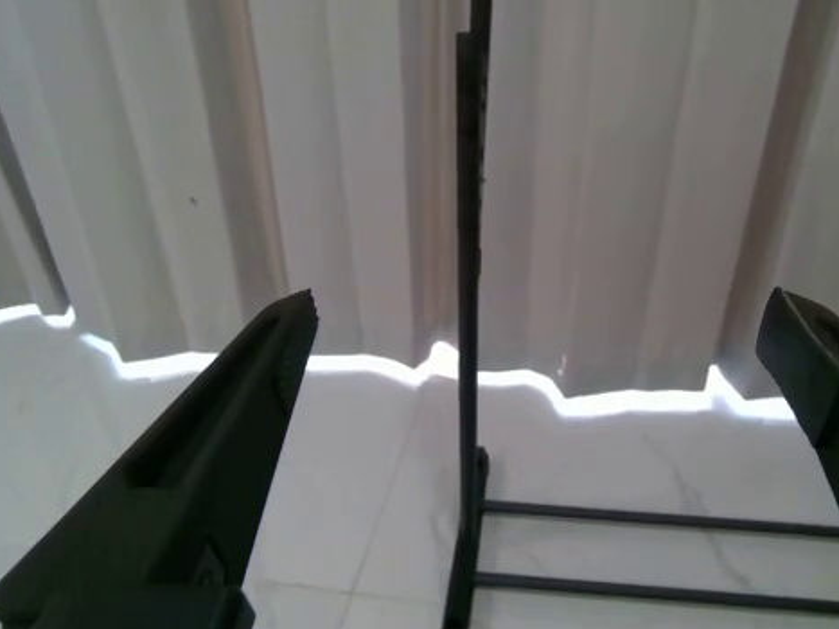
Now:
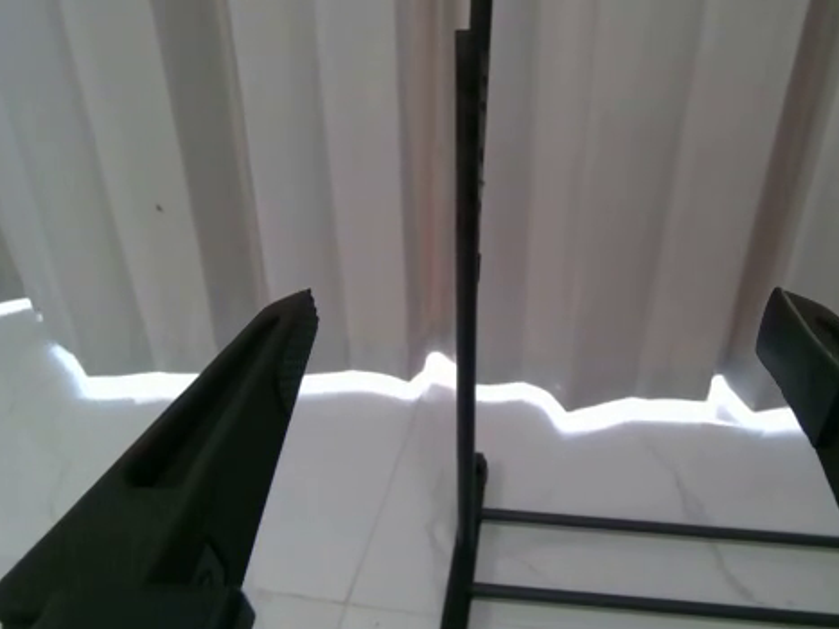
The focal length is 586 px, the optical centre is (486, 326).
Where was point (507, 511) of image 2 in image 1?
[508, 503]
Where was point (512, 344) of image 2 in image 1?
[514, 333]
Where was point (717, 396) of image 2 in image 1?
[713, 385]
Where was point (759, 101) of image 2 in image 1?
[752, 99]
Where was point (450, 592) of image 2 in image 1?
[453, 582]
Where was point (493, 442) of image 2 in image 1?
[496, 429]
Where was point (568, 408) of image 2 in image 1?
[568, 395]
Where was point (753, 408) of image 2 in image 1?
[746, 397]
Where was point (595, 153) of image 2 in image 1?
[593, 151]
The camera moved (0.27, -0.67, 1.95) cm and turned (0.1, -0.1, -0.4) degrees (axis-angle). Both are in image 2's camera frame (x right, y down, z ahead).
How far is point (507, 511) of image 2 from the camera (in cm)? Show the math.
Match in image 1: (508, 503)
Lens distortion: small
With the camera's turn undone = (508, 503) rotated by (-0.1, 0.1, 0.4) degrees = (508, 504)
Disparity in y = 504 - 511 = -7 px, too small to triangulate
Depth ~ 100.0 cm
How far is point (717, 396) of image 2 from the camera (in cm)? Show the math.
Match in image 1: (713, 385)
Lens distortion: small
With the camera's turn undone = (713, 385) rotated by (-0.1, 0.1, 0.4) degrees = (714, 388)
Disparity in y = 388 - 396 = -8 px, too small to triangulate
Depth ~ 112.8 cm
